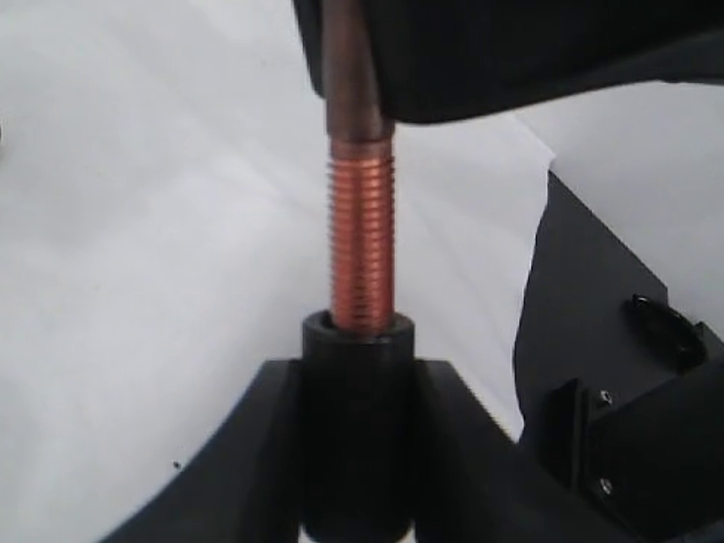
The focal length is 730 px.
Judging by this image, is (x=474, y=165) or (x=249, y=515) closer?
(x=249, y=515)

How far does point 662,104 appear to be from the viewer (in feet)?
2.025

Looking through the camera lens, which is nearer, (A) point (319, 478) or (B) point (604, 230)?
(A) point (319, 478)

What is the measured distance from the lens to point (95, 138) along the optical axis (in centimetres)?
29.7

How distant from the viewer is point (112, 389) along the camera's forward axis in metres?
0.239

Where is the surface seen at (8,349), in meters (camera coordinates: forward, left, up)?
(0.223, 0.107, -0.023)

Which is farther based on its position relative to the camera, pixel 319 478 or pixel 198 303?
pixel 198 303

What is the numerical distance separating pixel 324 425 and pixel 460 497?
0.030 metres

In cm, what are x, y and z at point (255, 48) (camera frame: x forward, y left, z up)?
(42.8, 6.3, 13.3)

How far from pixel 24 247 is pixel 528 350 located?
289 millimetres

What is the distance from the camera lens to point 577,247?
23.14 inches

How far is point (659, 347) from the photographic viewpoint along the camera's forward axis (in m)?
0.574

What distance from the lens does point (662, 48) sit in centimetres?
9.6

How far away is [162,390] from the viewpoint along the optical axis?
25.1cm

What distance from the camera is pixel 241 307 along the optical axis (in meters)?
0.298

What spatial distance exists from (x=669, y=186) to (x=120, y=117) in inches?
19.43

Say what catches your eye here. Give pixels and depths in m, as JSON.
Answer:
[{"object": "black sleeve", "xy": [359, 393], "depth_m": 0.103}, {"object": "copper bolt", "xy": [362, 239], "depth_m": 0.104}]

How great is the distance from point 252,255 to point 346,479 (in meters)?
0.222
